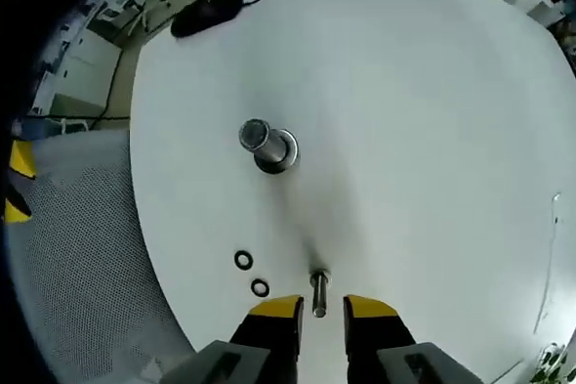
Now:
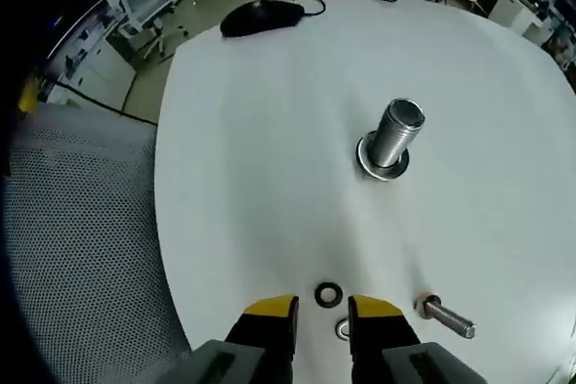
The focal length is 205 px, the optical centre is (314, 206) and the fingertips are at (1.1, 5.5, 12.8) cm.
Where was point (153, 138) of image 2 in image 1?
[127, 139]
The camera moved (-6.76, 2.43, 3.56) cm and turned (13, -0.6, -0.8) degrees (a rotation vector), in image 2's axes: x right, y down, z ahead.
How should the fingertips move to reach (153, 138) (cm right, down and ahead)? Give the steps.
Same point in image 1: (127, 139)
Lens distortion: too large to triangulate
Depth by eye ≈ 17.2 cm
Right of the camera ≈ -18.4 cm
Down from the camera ≈ -7.8 cm
From the fingertips = (right, down, depth) - fingertips = (-18.4, -7.8, 17.2) - (1.1, 5.5, 12.8) = (-19.5, -13.3, 4.4) cm
Is that point where the fingertips would close? no
